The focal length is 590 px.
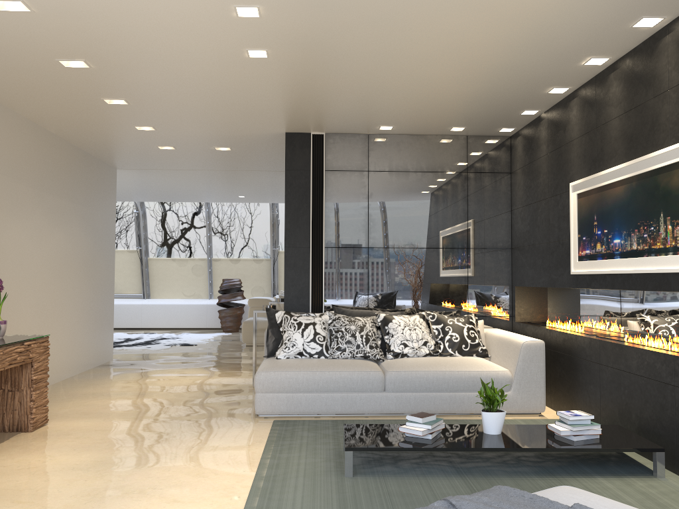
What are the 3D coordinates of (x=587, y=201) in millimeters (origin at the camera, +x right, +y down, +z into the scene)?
(2066, -439, 4892)

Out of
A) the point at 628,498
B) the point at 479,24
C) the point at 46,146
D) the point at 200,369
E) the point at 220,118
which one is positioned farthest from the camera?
the point at 200,369

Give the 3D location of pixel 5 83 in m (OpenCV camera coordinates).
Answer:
(-2.86, -1.47, 5.04)

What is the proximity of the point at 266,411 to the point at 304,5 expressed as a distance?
3.34m

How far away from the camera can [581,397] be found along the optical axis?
16.4ft

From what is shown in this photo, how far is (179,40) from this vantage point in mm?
4117

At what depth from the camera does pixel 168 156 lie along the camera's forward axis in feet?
26.5

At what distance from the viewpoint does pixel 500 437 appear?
12.8ft

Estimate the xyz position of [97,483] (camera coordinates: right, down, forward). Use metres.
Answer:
(-1.45, 1.37, 3.53)

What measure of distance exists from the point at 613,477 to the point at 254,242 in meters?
11.5

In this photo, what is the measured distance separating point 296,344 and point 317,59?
2.69m

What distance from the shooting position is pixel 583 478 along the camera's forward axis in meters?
3.62

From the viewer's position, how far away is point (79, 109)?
230 inches

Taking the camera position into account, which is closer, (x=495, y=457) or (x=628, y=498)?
(x=628, y=498)

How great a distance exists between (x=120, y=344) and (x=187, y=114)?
6.21m

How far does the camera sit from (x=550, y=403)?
5.66 m

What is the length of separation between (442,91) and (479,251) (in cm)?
220

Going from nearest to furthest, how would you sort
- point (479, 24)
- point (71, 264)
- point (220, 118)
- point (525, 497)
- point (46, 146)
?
point (525, 497)
point (479, 24)
point (220, 118)
point (46, 146)
point (71, 264)

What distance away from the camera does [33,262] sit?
20.7ft

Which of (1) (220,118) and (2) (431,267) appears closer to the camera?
(1) (220,118)

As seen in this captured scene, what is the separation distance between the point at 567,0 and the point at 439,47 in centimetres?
96

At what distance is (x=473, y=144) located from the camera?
6793 mm

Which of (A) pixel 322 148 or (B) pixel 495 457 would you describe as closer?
(B) pixel 495 457
